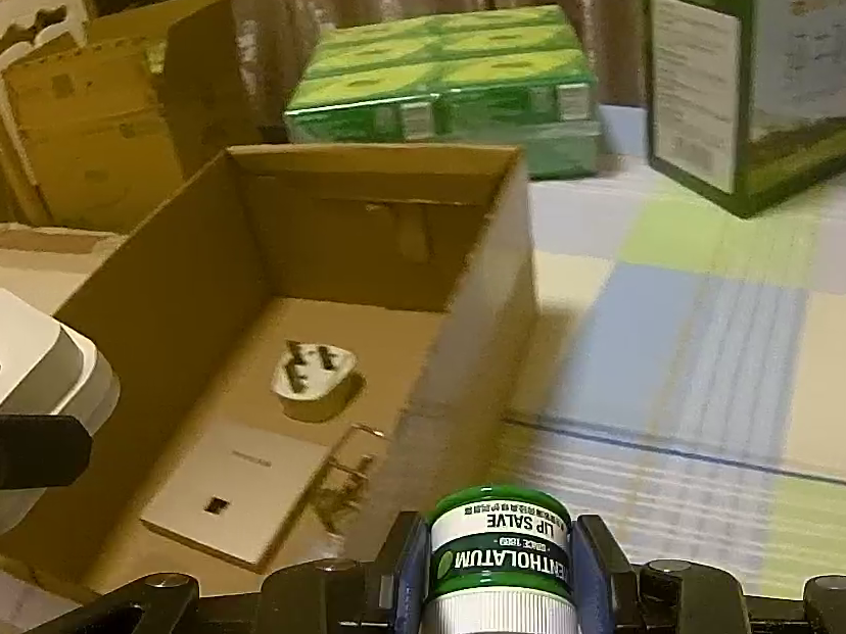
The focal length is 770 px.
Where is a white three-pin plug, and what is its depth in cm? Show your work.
Location: (315, 380)
Opposite edges: (308, 421), (327, 344)
Size in pixels = √((327 - 308)² + (421 - 344)²) = 79 px
True size ≈ 4.9 cm
Depth = focal length · true size / size in pixels = 770 · 4.9 / 79 = 47.8 cm
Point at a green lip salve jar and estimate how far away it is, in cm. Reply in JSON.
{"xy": [498, 563], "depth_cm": 12.3}
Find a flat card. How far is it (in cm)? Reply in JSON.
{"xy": [240, 485], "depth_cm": 41.1}
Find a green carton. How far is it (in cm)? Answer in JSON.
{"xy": [777, 51], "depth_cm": 51.4}
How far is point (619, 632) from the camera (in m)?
0.095
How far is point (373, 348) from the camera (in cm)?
51.0
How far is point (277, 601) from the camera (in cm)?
8.6
